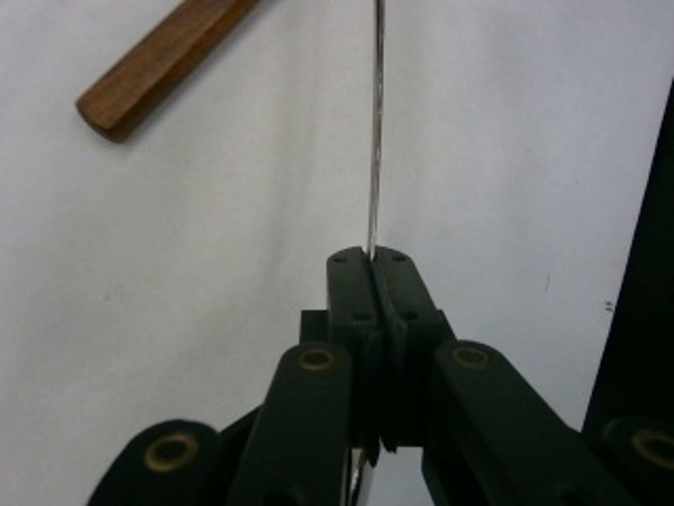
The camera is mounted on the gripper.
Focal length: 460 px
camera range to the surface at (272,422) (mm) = 57
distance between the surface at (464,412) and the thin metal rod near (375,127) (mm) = 101
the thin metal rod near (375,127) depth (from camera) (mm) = 141
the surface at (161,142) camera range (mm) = 141
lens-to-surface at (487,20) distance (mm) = 154
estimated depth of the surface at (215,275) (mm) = 135
